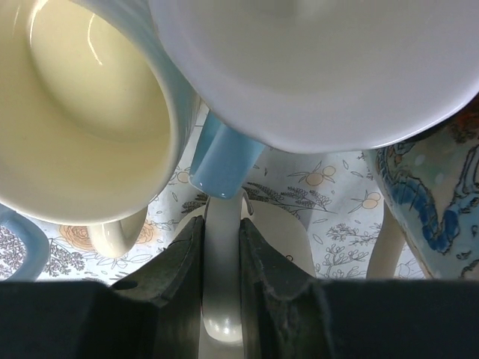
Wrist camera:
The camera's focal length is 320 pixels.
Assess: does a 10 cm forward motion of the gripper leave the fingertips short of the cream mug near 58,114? no
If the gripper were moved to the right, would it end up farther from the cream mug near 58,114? yes
